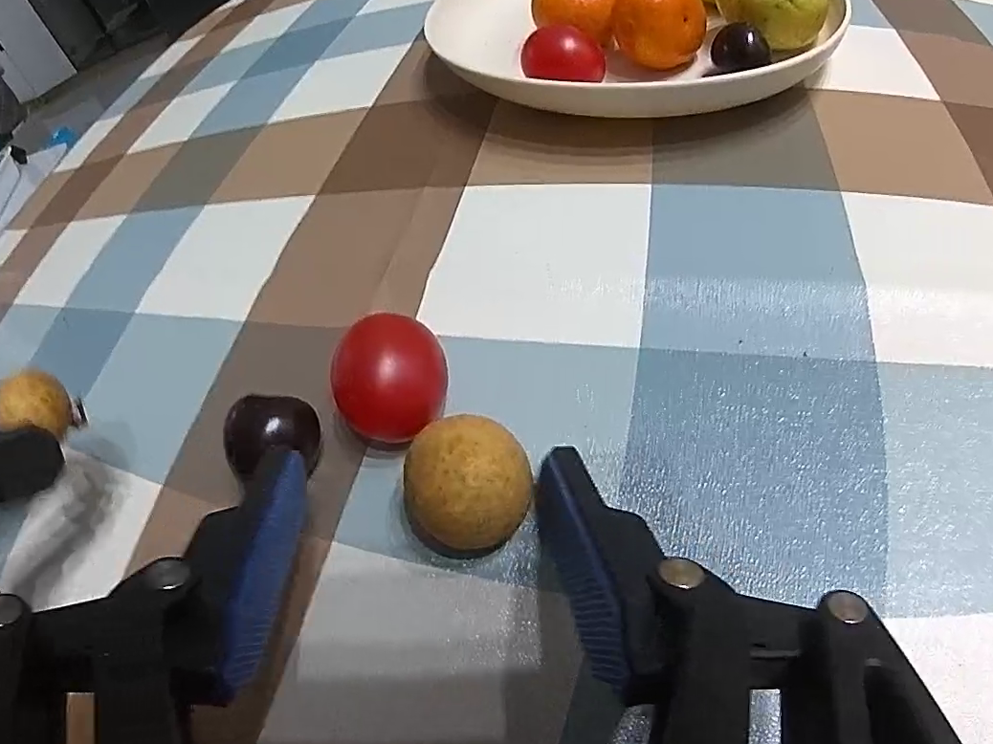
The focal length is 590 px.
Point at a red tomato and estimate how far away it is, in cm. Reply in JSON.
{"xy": [388, 375], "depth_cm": 13.2}
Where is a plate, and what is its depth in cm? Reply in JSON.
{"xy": [478, 25], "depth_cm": 26.3}
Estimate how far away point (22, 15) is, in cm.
218.0
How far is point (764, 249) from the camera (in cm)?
14.5
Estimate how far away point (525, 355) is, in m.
0.152
